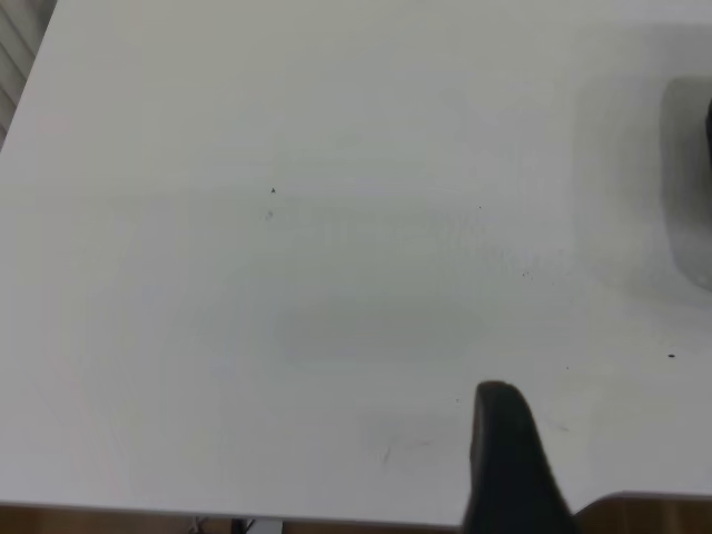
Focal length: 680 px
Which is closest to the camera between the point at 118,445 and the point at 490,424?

point at 490,424

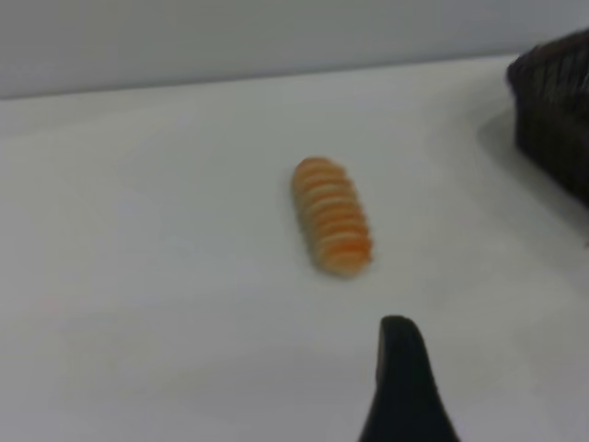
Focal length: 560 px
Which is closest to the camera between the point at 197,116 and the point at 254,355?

point at 254,355

